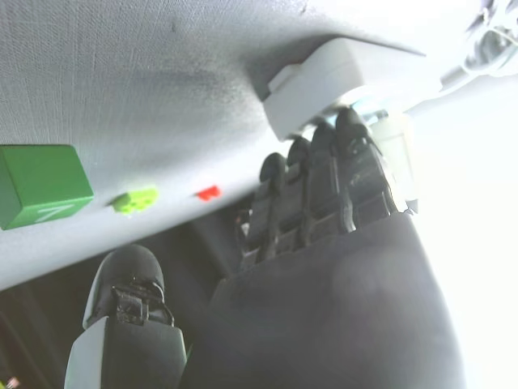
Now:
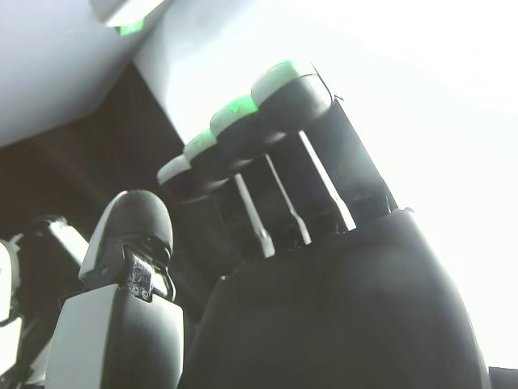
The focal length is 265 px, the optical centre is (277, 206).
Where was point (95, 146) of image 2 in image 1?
[234, 232]
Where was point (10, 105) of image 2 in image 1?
[202, 206]
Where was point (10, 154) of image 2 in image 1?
[178, 233]
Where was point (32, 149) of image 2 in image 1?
[193, 230]
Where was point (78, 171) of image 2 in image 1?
[219, 251]
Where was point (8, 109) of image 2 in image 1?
[199, 208]
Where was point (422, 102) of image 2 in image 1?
out of view
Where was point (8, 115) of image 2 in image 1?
[195, 211]
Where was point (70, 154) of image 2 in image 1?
[216, 236]
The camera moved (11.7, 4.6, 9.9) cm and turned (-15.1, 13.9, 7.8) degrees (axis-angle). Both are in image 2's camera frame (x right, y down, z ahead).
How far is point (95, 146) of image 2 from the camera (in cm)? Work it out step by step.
In image 1: (234, 232)
Lens distortion: small
Without the rotation = (234, 232) rotated by (15.1, -13.9, -7.8) degrees = (163, 172)
Disparity in x = 163 - 95 = 68 px
Pixels from centre = 163 - 277 = -114 px
Depth = (focal length · move right - pixels from centre · move ahead) / disparity = (265 · 11.7 - (-114) · 9.9) / 68 = (3100.5 - (-1128.6)) / 68 = 4229.1 / 68 = 62.2 cm
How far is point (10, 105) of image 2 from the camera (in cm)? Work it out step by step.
In image 1: (202, 206)
Lens distortion: too large to triangulate
Estimated depth ≈ 40.6 cm
